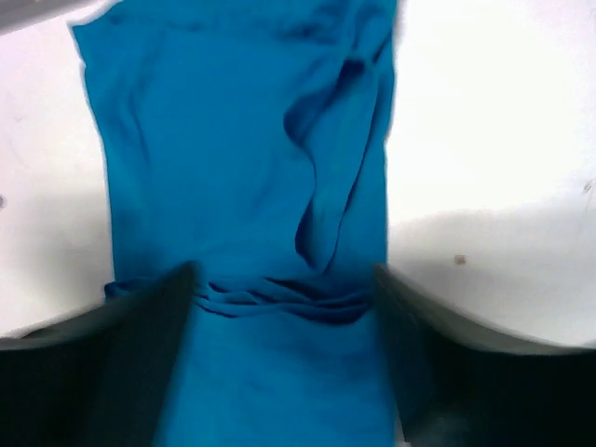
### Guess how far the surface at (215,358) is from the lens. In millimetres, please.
270 mm.

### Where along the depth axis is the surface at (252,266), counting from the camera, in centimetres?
25.3 cm.

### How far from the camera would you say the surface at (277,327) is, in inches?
9.7 in.

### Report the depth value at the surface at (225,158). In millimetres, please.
256 mm.

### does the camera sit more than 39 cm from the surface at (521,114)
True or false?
False.

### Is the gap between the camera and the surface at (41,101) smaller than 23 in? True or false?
True.

